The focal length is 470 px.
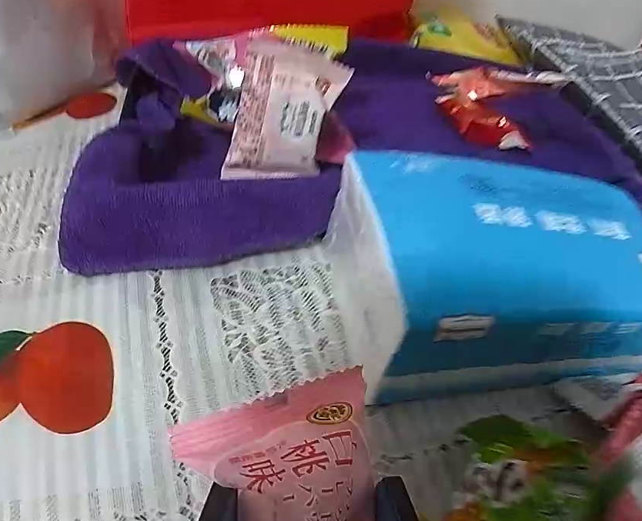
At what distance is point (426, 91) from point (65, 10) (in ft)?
0.935

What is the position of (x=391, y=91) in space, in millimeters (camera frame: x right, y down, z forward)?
(55, -138, 360)

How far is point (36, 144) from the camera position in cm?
27.3

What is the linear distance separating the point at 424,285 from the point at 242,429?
0.066 metres

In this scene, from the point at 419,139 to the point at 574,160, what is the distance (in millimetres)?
125

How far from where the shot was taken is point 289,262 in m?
0.214

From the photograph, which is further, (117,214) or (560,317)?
(117,214)

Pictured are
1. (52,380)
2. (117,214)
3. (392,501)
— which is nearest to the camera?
(392,501)

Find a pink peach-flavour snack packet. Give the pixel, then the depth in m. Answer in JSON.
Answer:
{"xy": [300, 512], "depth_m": 0.101}

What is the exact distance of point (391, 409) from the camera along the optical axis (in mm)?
168

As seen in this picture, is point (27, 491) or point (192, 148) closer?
point (27, 491)

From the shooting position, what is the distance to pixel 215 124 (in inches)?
10.26

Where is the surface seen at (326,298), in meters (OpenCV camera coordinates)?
(0.002, 0.016, 0.203)

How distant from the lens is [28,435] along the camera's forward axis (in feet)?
0.459

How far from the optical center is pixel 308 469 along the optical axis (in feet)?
0.337

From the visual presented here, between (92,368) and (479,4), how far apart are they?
53.5 cm

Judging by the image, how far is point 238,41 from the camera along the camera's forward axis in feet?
0.810

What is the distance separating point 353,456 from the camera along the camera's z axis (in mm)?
104
